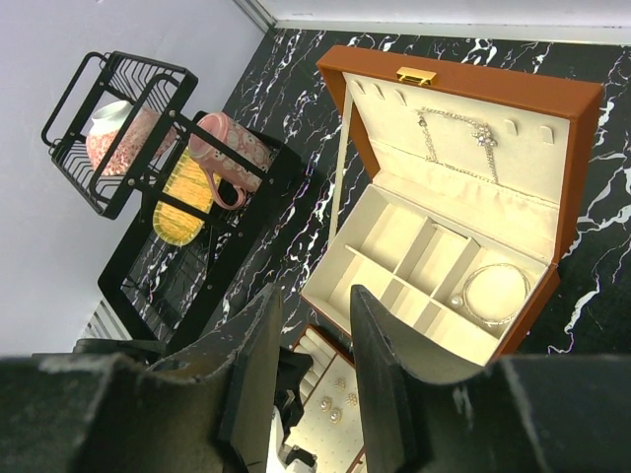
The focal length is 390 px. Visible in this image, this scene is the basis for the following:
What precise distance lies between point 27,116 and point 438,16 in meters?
0.704

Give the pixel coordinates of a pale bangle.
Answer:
[497,293]

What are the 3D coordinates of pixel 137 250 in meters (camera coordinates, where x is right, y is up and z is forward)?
(-0.373, -0.021, 0.789)

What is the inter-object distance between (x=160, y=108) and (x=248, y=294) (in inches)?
11.98

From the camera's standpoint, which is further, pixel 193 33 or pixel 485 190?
pixel 193 33

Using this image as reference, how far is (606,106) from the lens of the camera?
0.414 m

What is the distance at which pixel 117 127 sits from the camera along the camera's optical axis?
45.4cm

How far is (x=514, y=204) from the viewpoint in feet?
1.139

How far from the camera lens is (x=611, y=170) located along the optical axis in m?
0.392

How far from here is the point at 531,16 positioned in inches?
19.21

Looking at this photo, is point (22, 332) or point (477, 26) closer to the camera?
point (477, 26)

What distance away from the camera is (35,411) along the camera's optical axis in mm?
31

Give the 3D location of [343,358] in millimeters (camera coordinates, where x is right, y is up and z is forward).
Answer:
(29, -143, 471)

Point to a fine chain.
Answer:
(454, 127)

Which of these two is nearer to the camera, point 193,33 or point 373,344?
point 373,344

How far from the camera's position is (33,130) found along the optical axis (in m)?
0.676

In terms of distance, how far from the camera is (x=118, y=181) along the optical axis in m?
0.485

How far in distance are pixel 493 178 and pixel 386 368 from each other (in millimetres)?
318

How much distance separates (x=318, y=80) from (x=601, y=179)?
478mm
